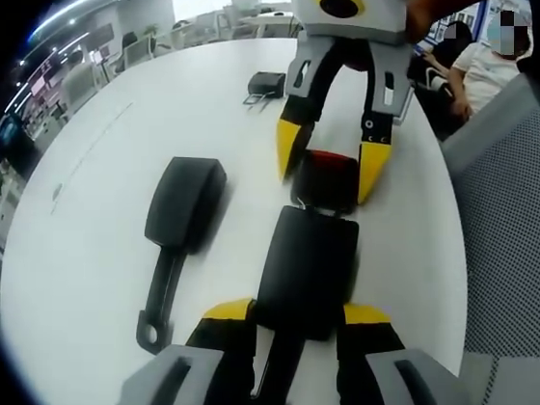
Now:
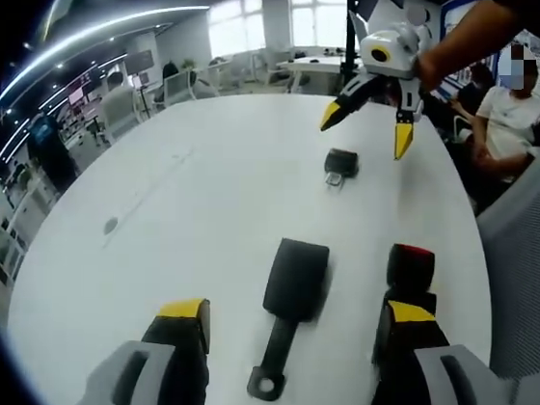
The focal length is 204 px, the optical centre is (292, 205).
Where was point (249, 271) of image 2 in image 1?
[149, 200]
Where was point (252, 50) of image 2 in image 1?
[217, 10]
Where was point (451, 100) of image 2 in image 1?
[425, 53]
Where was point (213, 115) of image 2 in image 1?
[159, 69]
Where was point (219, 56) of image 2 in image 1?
[183, 19]
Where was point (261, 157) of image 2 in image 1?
[190, 94]
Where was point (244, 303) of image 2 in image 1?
[140, 235]
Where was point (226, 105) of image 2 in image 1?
[174, 58]
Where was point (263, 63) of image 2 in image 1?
[228, 21]
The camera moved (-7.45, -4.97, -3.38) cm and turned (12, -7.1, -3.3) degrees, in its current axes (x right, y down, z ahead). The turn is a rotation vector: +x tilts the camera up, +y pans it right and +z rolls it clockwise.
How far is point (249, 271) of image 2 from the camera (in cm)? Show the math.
Same point in image 1: (149, 200)
Lens distortion: too large to triangulate
Estimated depth ≈ 21.9 cm
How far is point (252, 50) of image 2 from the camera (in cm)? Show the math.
Same point in image 1: (217, 10)
Lens distortion: too large to triangulate
Estimated depth ≈ 304.3 cm
